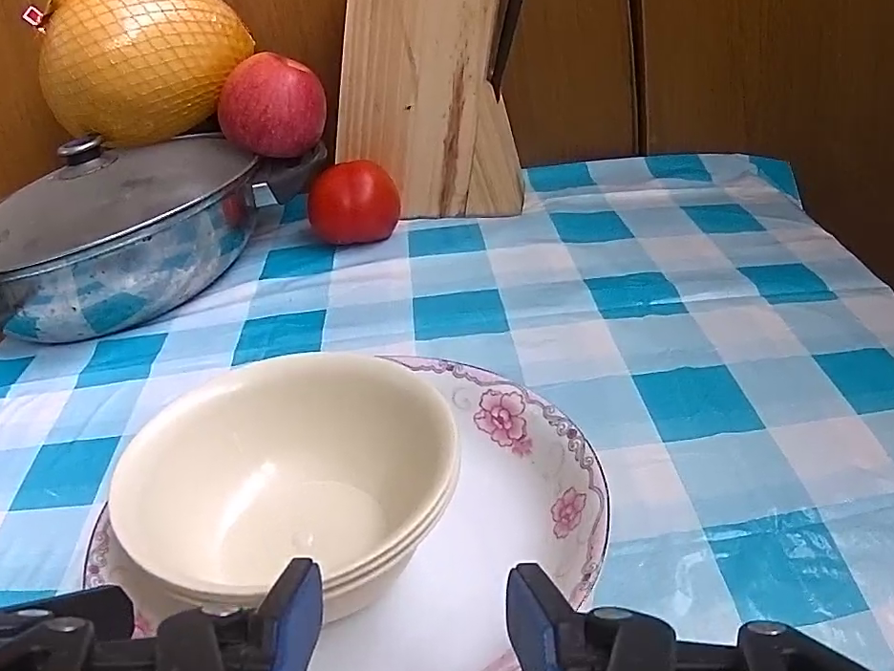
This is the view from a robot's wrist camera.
**Question:** is the tomato at <354, 199> over 3 cm wide
(yes/no)
**Answer:** Yes

**Question:** What distance is there between the knife block at <417, 108> and the large white bowl at <328, 458>? I need it in centimeters.
**Answer:** 34.8 cm

**Question:** Camera distance of the large white bowl at <328, 458>? I need it in centimeters.
**Answer:** 26.7 cm

